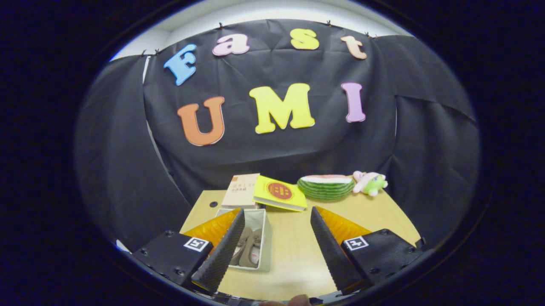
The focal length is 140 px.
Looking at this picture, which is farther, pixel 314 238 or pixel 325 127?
pixel 325 127

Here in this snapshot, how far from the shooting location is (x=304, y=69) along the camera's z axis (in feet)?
2.15

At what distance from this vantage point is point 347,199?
25.28 inches

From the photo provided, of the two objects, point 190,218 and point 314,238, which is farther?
point 190,218

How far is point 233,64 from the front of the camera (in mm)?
614

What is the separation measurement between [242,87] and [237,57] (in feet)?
0.81

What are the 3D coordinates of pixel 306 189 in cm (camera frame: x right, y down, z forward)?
(14.8, 18.0, 68.3)

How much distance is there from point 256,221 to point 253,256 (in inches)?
6.75

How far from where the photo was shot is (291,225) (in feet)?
1.80

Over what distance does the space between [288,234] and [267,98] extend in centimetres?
79.4

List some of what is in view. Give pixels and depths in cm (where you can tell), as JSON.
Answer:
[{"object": "open white fabric storage box", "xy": [266, 238]}, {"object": "light wooden table", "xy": [294, 250], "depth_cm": 41.4}]

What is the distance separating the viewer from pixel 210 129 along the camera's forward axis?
0.77 metres

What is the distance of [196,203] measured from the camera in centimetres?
77.1

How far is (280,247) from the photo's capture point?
0.44 metres

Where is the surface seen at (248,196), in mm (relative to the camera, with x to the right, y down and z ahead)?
(-135, 200, 616)

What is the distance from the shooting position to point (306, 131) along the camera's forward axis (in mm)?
806

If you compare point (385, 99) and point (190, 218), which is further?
point (385, 99)

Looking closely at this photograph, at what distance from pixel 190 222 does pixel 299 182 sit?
67.6 centimetres
